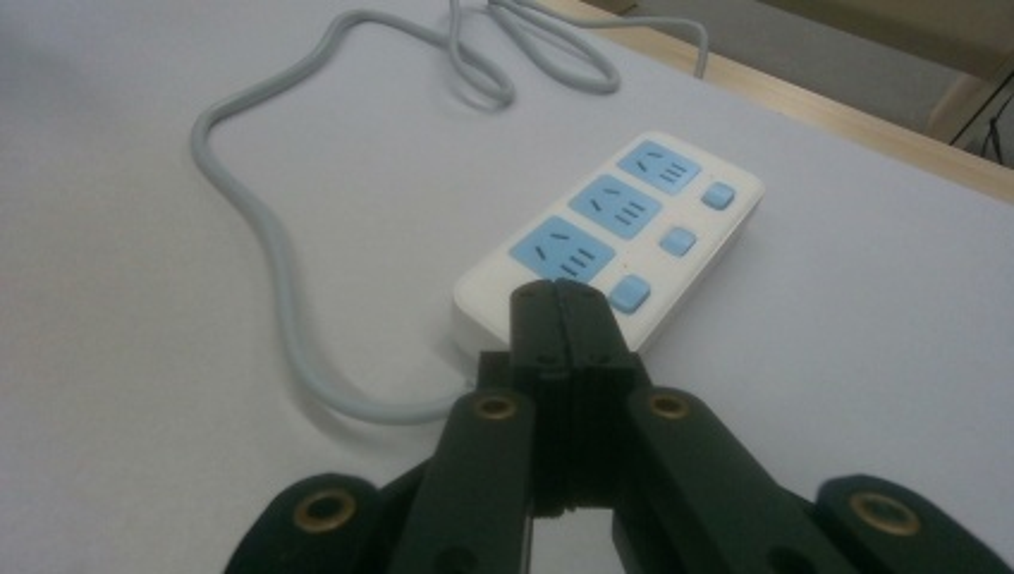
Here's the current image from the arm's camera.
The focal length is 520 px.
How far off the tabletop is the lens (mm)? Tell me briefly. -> The camera is at 187 mm.
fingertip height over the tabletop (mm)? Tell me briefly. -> I'd estimate 96 mm.
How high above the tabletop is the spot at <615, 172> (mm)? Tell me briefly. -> Its height is 30 mm.
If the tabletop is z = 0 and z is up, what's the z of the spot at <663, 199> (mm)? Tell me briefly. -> Its height is 30 mm.
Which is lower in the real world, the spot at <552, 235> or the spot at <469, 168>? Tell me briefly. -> The spot at <469, 168> is lower.
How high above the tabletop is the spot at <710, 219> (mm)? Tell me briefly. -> Its height is 30 mm.
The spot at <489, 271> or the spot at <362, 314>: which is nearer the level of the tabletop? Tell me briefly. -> It's the spot at <362, 314>.
